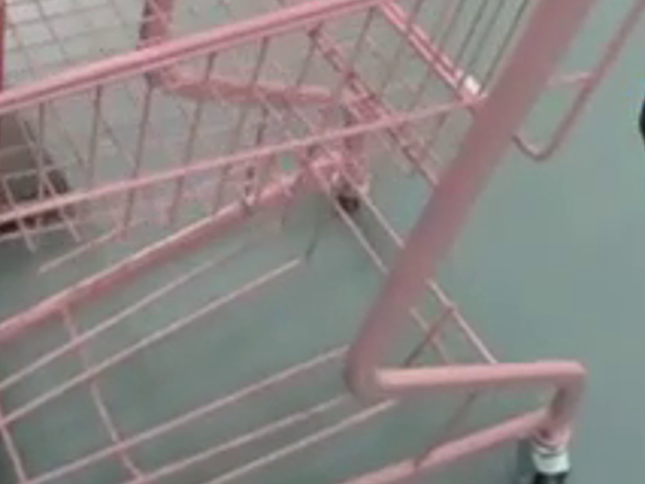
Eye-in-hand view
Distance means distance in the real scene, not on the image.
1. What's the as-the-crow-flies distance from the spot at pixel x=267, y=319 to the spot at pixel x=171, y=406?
That's roughly 0.16 m.
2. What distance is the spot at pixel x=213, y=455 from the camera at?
1.09 m, roughly.
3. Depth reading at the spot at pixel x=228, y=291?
I'd say 1.21 m.
